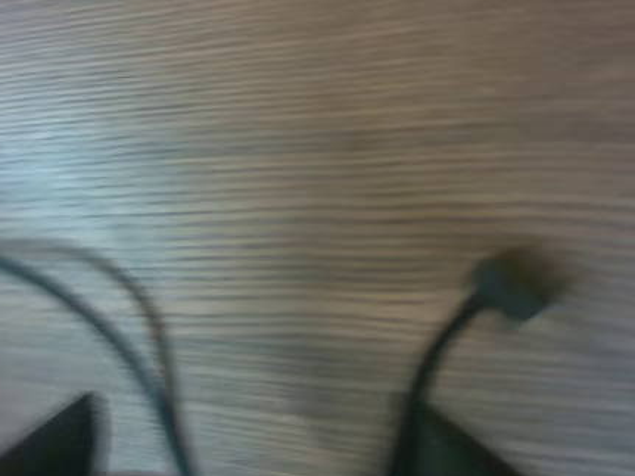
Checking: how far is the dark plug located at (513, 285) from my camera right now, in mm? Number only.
121
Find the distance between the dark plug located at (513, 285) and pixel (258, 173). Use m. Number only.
0.070
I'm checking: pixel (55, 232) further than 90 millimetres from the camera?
yes
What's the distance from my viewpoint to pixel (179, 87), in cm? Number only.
13.4
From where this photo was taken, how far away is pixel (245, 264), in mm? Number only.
132
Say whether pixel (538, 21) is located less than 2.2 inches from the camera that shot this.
no
